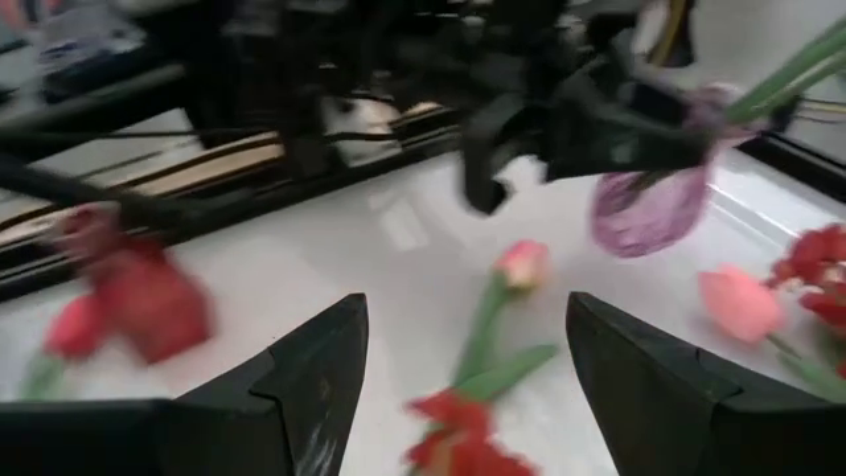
After a horizontal flip of the image, would the red vase at pixel <151, 304> sit on the right side of the purple vase at pixel <636, 226>? Yes
If the purple vase at pixel <636, 226> is dragged toward the red vase at pixel <151, 304>, which side of the purple vase at pixel <636, 226> leads, left or right? Left
